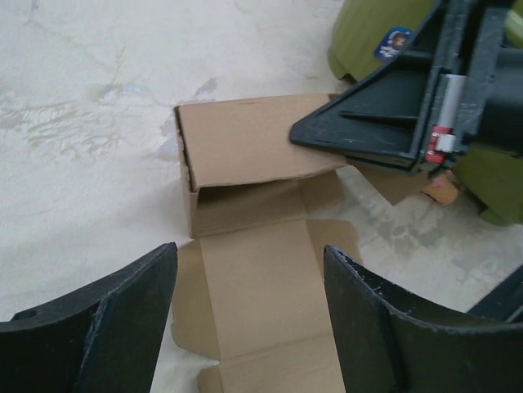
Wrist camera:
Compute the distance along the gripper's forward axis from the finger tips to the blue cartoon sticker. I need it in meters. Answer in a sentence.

The remaining forward travel before the fingers are even with the blue cartoon sticker is 0.25 meters.

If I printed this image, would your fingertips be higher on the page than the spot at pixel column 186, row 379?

Yes.

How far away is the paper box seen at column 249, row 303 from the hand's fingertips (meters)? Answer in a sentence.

Measured at the fingertips, my distance to the paper box seen at column 249, row 303 is 0.13 meters.

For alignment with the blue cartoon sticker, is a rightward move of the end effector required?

Yes.

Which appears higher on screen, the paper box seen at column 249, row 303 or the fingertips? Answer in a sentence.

The fingertips are higher in the picture.

